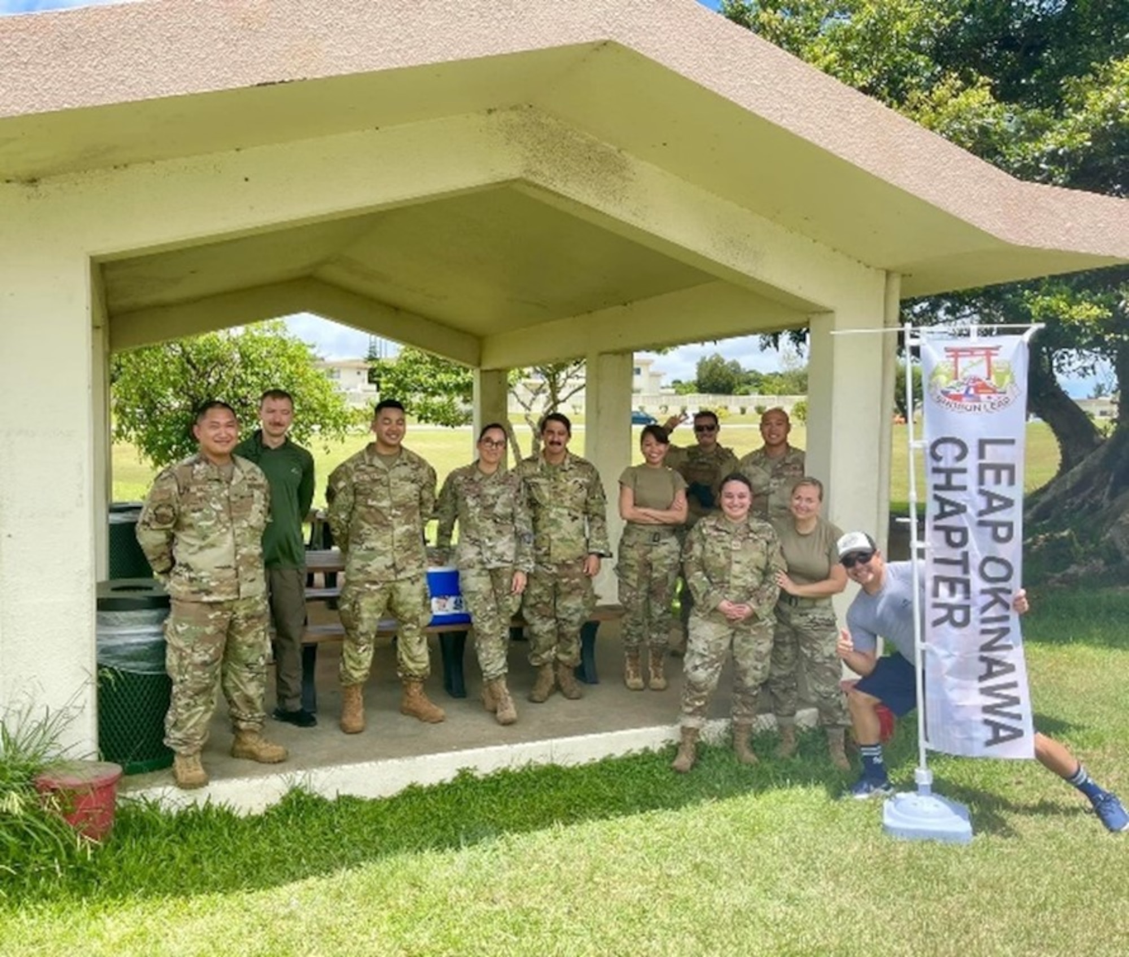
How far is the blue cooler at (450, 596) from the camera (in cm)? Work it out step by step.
Opposite edges: (448, 566), (448, 624)
Actual size ≈ 37.5 cm
Apparent size = 624 - 566 = 58 px
Focal length ≈ 1080 px
Depth = focal length × actual size / apparent size = 1080 × 37.5 / 58 = 698.3 cm
